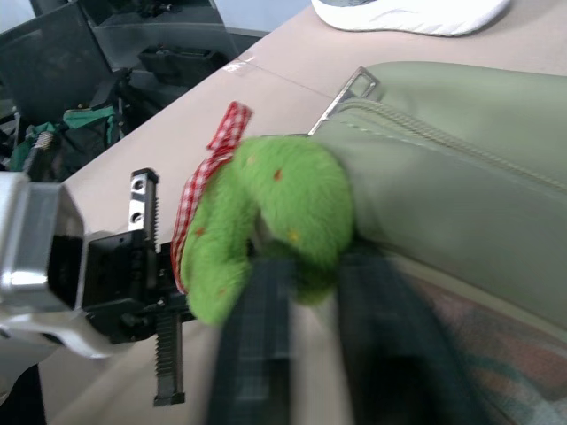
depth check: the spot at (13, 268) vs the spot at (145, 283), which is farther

the spot at (145, 283)

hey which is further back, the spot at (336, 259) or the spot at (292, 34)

the spot at (292, 34)

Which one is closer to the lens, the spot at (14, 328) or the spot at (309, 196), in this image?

the spot at (309, 196)

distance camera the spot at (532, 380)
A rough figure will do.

about 14 cm

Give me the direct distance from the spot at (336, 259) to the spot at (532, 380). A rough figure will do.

about 12 cm

